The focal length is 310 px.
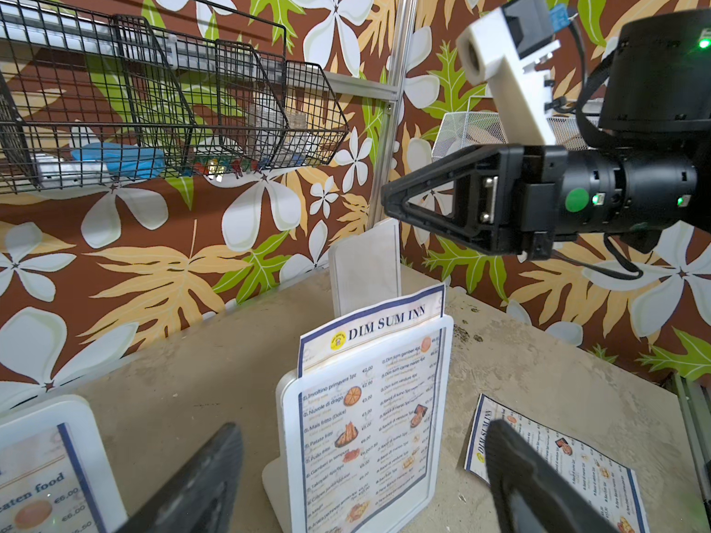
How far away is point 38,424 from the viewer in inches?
6.59

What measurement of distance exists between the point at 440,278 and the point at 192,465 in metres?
0.837

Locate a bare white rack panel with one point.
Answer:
(366,267)

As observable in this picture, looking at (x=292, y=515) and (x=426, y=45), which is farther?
(x=426, y=45)

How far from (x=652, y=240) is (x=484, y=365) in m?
0.384

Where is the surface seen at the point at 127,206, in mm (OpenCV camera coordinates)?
(-307, -76, 432)

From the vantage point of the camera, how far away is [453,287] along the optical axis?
850 mm

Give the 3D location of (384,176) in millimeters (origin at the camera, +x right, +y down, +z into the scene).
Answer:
(82, -236, 864)

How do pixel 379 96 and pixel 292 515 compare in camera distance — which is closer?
pixel 292 515

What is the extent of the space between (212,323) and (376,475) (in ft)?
1.409

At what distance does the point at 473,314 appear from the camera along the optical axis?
68.2 cm

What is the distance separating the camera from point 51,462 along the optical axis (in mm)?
173

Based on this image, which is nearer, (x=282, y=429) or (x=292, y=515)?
(x=282, y=429)

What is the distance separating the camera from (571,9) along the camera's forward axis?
0.529m

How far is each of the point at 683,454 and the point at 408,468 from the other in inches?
18.21

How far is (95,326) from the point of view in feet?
1.498

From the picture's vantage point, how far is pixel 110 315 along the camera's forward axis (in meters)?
0.466

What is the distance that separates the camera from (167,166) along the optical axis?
0.321m
